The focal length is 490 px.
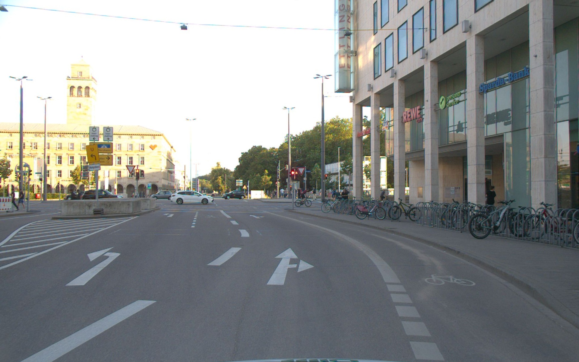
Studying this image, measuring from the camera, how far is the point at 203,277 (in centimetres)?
779

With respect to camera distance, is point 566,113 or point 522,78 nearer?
point 522,78

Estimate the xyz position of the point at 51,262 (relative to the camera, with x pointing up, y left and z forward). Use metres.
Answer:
(-1.53, 4.59, 9.19)

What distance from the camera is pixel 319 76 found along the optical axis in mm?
59508

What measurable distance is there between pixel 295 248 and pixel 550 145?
44.6ft

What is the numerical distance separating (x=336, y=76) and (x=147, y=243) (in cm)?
3424

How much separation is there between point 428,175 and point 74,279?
25.8 meters

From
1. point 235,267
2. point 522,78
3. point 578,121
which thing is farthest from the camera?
point 578,121

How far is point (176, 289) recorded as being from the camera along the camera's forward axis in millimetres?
6877

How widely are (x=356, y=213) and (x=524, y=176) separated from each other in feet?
30.6

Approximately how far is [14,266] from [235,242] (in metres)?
5.60

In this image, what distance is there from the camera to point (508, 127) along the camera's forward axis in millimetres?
27661

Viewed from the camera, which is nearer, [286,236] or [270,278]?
[270,278]

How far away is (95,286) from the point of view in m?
6.92

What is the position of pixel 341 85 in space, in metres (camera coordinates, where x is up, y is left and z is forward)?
(7.97, -4.28, 44.24)

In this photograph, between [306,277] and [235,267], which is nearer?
[306,277]

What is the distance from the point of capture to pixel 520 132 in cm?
2663

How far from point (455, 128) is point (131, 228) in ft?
78.6

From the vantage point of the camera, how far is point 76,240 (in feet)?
43.7

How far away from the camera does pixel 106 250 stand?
36.0ft

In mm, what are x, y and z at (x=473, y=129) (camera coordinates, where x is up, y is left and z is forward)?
(2344, -9093, 24774)

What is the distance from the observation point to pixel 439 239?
44.9 feet

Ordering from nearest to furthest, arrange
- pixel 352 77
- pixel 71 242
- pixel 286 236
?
pixel 71 242 → pixel 286 236 → pixel 352 77
